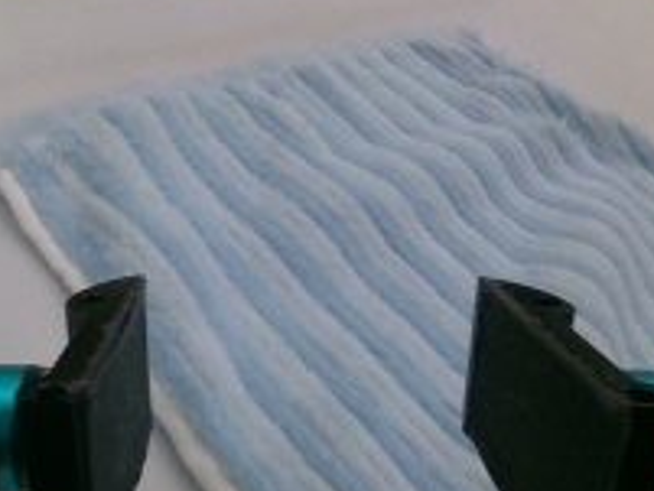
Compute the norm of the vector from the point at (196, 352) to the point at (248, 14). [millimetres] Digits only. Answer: 197
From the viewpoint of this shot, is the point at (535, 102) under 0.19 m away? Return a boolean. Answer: False
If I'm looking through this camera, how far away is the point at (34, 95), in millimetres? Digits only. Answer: 236
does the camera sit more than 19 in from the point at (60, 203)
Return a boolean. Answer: False
